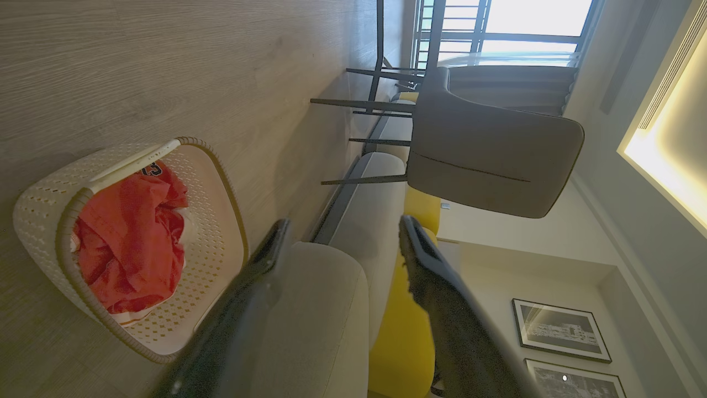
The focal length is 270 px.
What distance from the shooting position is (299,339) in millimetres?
571

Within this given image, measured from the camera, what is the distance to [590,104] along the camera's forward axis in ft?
11.032

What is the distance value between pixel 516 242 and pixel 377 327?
229.1 cm

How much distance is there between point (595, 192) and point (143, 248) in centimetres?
442.1

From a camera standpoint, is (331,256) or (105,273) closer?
(105,273)

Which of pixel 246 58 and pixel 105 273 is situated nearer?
pixel 105 273

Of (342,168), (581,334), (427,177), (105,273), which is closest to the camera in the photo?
(105,273)

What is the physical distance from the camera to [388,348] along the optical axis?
1387 mm

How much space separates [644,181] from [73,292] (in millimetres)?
3907

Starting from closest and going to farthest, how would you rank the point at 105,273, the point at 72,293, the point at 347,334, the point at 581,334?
the point at 72,293, the point at 105,273, the point at 347,334, the point at 581,334

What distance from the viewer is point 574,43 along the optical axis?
328.4 centimetres

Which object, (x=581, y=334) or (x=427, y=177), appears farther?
(x=581, y=334)

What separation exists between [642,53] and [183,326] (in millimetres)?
4233

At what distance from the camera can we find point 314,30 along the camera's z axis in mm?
1010

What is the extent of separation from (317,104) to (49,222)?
97.9cm

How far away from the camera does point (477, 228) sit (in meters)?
2.984

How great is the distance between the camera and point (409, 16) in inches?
109.25

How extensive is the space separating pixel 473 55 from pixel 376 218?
11.199 ft

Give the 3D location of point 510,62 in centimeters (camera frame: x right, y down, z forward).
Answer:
(206.7, -165.5, 345.0)

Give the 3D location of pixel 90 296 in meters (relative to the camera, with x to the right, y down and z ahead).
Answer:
(-0.271, 0.111, 0.265)

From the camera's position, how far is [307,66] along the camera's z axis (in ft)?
3.245

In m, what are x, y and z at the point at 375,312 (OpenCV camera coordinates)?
(0.099, 0.510, 1.107)

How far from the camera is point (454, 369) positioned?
0.063 m
